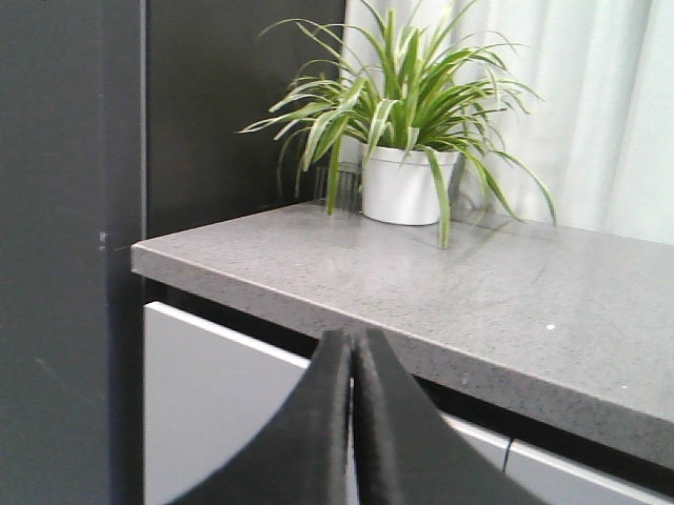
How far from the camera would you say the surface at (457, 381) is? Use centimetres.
It's about 46.2 cm away.
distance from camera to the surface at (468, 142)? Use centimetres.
That's 84.0 cm.
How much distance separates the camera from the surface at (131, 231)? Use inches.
Around 29.5 in.
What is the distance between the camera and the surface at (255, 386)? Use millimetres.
589 mm or so.
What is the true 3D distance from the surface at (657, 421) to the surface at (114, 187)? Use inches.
I'd say 25.7 in.
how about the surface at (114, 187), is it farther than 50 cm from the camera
Yep
